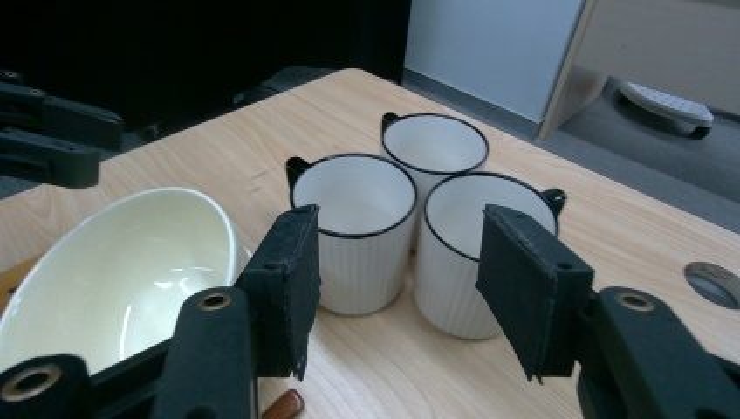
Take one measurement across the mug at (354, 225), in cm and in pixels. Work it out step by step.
Physical span ≈ 12.3 cm
Edge pixels: (349, 153), (361, 314)
Apparent span = sqrt((361 - 349)^2 + (314 - 153)^2) = 161 px
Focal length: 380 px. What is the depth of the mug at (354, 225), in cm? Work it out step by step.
Depth = focal length * physical span / apparent span = 380 * 12.3 / 161 = 29.0 cm
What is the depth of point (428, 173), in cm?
27.7
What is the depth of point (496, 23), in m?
1.458
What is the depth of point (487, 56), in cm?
154.8
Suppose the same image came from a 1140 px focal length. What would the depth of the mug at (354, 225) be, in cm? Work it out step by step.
Depth = focal length * physical span / apparent span = 1140 * 12.3 / 161 = 87.1 cm
